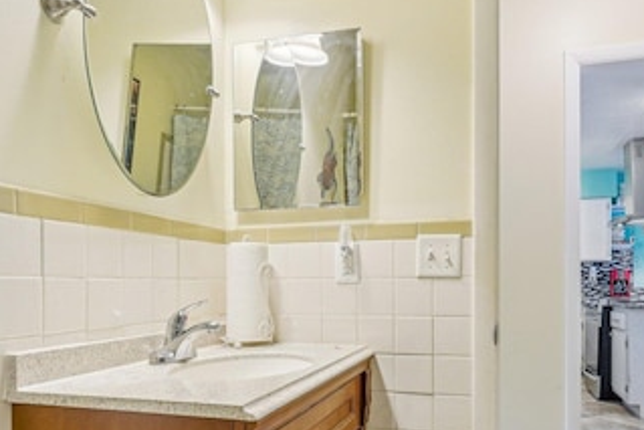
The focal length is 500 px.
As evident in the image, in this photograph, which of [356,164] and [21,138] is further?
[356,164]

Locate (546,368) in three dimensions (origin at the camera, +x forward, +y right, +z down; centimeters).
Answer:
(220, 104, 72)

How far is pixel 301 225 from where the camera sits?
1520 millimetres

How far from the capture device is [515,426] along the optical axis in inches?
87.0

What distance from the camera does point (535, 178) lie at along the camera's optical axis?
2362mm

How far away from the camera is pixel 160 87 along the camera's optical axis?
1374mm

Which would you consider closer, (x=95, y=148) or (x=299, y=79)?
(x=95, y=148)

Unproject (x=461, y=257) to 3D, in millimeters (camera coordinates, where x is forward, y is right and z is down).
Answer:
(1337, 380, 121)

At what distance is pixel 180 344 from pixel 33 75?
601 millimetres

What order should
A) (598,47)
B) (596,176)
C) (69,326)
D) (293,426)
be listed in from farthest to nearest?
(596,176), (598,47), (69,326), (293,426)

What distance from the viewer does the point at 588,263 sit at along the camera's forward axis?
6.35m

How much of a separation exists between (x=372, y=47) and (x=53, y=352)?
1.14 meters

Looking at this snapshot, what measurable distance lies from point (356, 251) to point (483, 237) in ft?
1.16

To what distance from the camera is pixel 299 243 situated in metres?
1.51

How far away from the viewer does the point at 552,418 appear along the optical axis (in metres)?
2.14

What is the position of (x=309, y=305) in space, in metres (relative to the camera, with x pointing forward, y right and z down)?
(1.47, -0.03, 0.28)

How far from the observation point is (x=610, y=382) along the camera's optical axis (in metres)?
4.37

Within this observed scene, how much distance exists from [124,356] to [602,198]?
253 inches

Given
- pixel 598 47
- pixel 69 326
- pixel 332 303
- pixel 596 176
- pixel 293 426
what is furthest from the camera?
pixel 596 176

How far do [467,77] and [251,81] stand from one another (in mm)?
648

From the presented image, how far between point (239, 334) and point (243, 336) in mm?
13

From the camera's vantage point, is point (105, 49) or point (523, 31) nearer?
point (105, 49)

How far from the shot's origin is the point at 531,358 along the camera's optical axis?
2233mm
